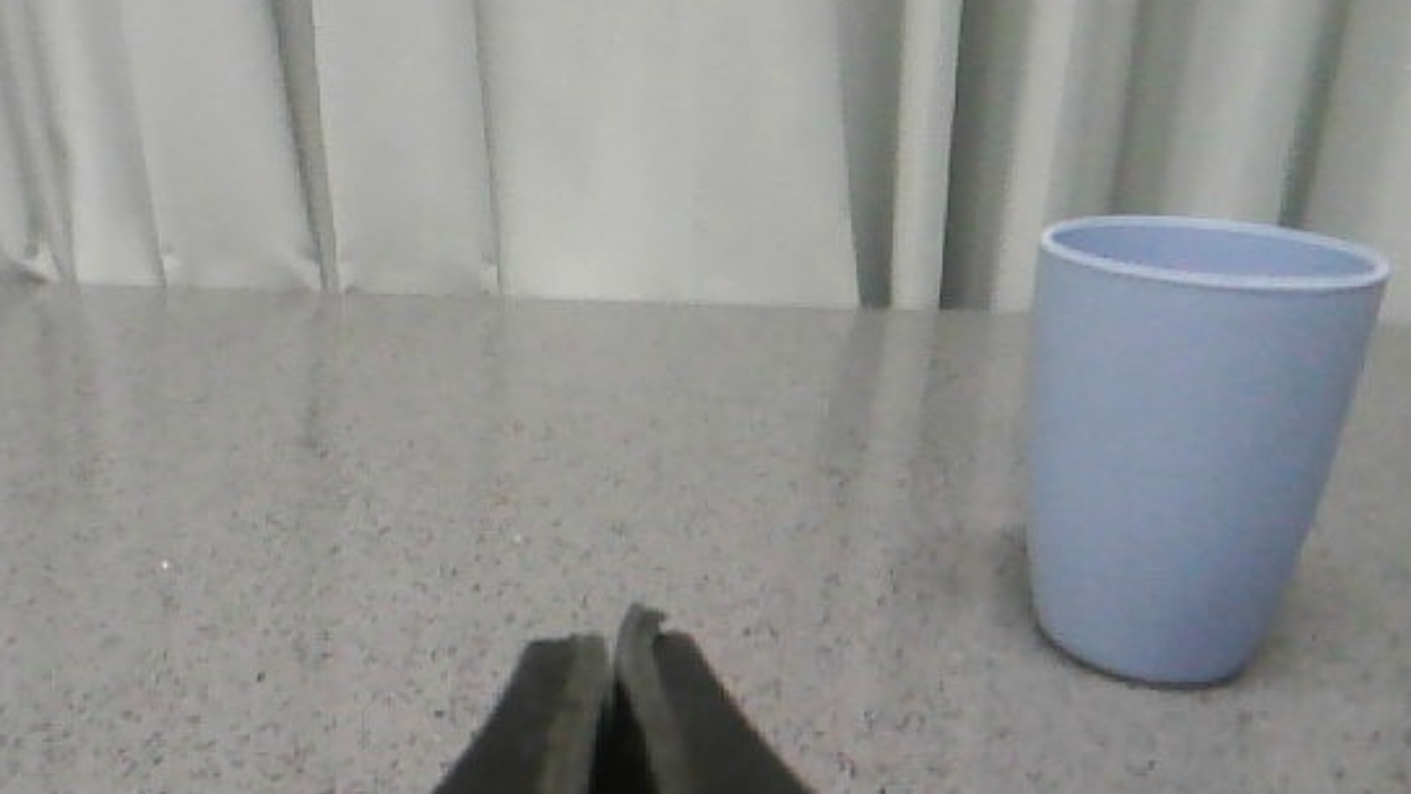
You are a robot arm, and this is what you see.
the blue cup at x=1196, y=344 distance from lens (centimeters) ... 28
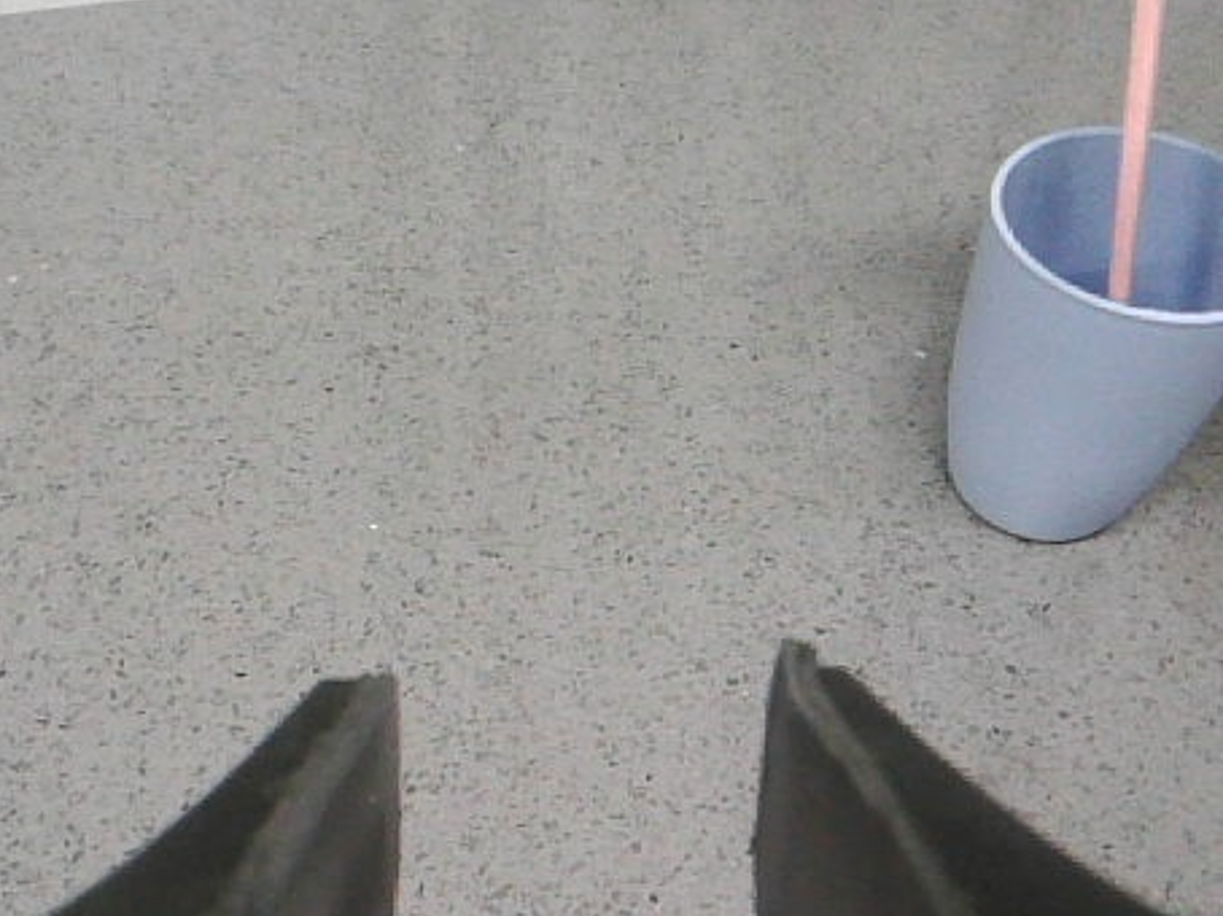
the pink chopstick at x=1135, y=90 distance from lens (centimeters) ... 33
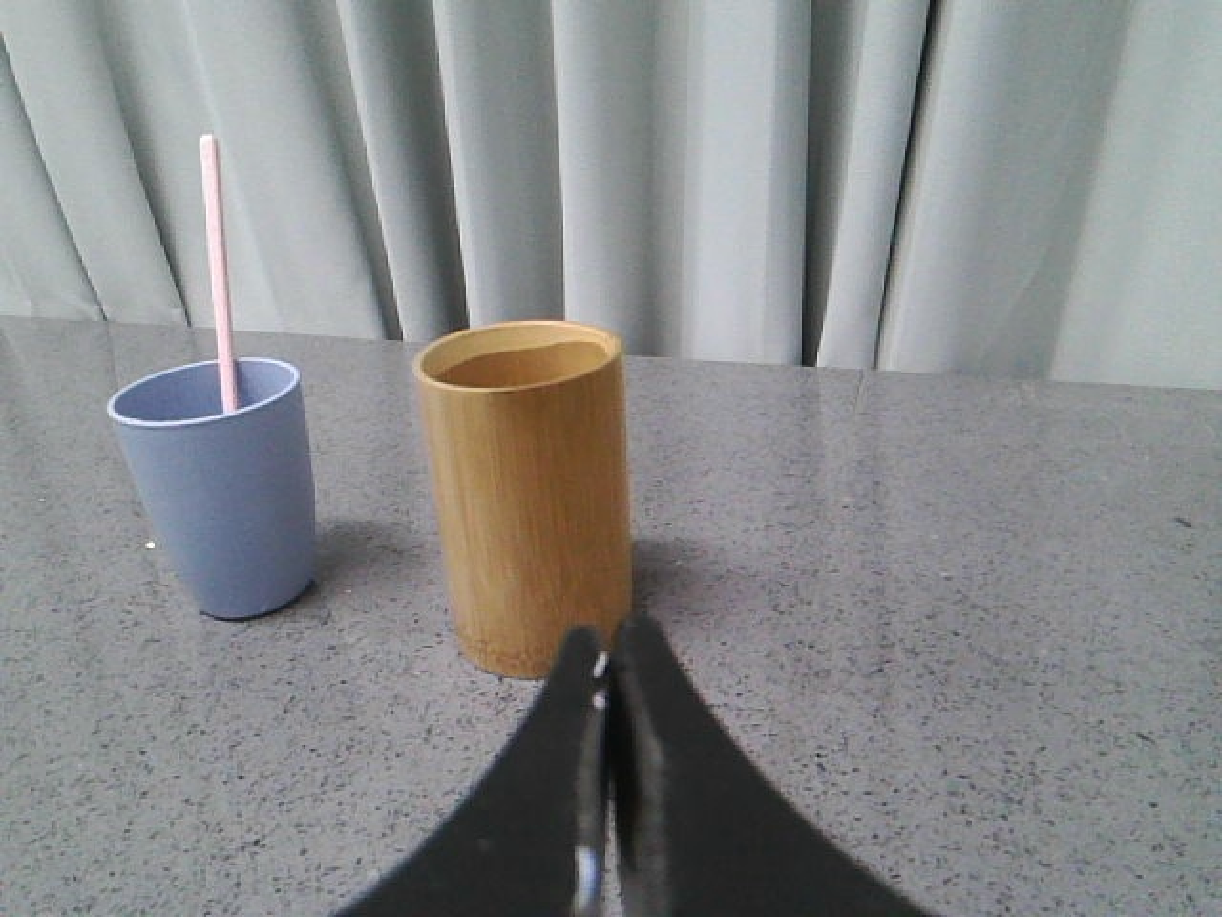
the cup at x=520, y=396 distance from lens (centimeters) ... 33
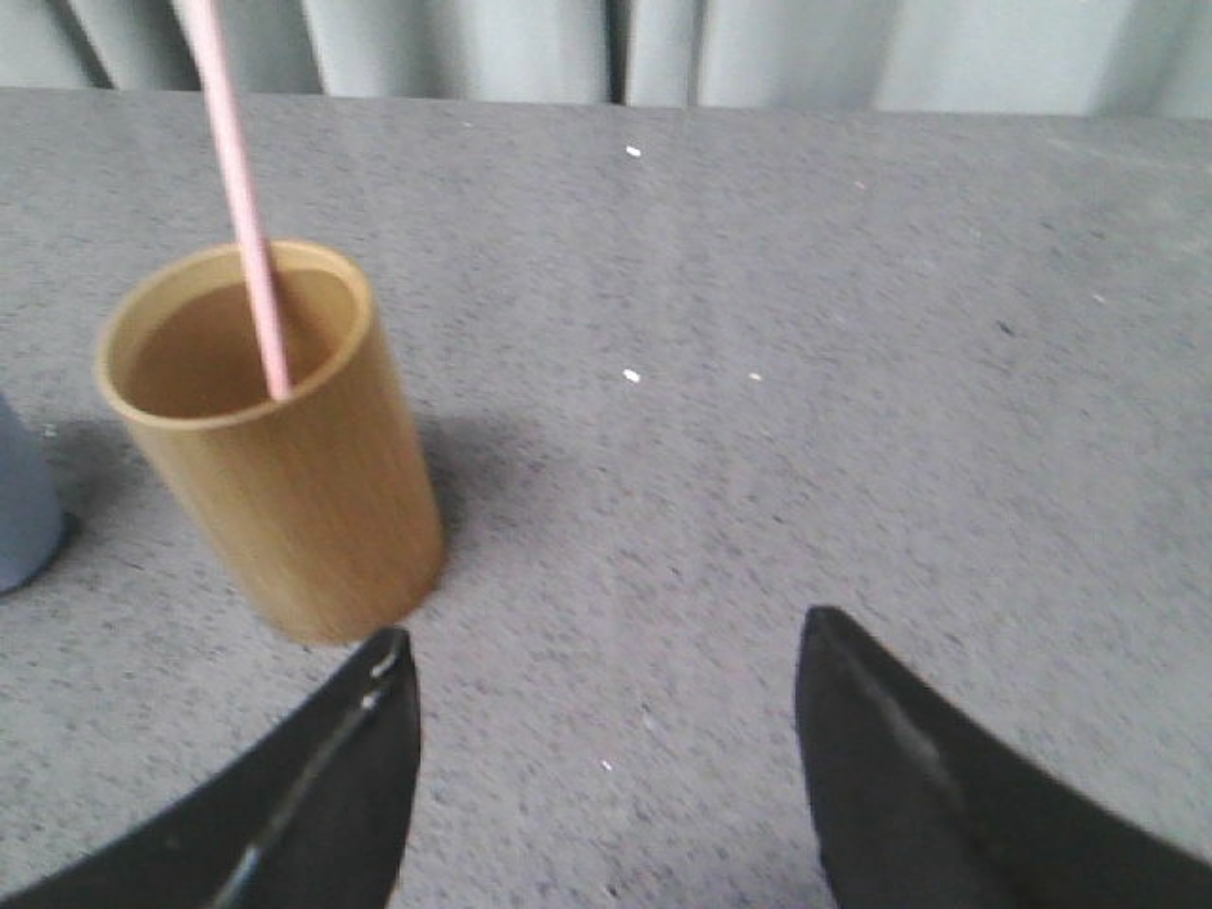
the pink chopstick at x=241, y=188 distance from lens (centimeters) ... 29
